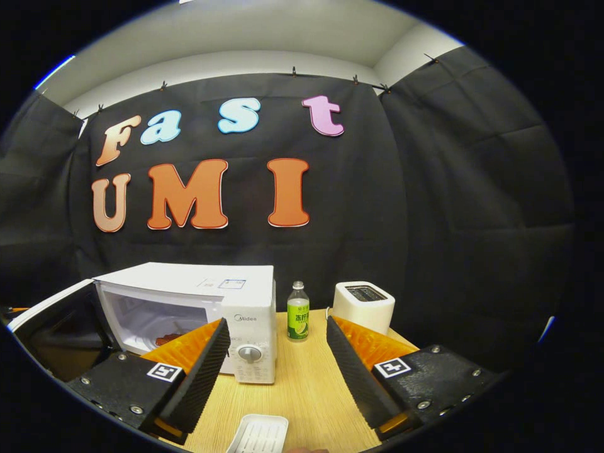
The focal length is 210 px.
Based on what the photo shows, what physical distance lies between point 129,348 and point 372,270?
918mm

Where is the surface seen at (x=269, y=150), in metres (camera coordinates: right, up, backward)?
(-0.122, 0.352, -0.751)

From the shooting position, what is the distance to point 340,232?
2.591ft

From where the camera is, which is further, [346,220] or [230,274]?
[346,220]

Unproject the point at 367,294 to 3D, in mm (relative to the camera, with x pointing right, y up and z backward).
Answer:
(178, -200, -483)

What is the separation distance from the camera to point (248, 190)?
28.73 inches

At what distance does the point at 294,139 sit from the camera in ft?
2.534

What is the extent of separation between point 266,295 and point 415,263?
2.491 ft

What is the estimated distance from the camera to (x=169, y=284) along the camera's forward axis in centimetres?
32.2

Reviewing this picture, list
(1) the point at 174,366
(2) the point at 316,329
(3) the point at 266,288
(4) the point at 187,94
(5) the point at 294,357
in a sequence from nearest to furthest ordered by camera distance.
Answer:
(1) the point at 174,366, (3) the point at 266,288, (5) the point at 294,357, (2) the point at 316,329, (4) the point at 187,94

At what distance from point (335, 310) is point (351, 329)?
1.647 feet

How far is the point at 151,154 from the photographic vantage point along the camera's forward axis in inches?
25.78

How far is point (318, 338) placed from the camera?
0.500 m

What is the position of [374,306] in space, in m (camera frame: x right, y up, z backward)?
(0.174, -0.208, -0.414)

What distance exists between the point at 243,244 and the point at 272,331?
1.594ft

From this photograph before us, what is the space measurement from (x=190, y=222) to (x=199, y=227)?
43 millimetres

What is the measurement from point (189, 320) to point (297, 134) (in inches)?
34.88

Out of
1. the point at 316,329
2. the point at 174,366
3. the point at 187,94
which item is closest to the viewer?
the point at 174,366

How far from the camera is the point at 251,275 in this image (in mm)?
452

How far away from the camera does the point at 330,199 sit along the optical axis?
788mm

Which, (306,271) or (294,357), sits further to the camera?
(306,271)

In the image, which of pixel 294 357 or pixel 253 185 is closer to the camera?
pixel 294 357

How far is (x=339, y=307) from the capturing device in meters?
0.530
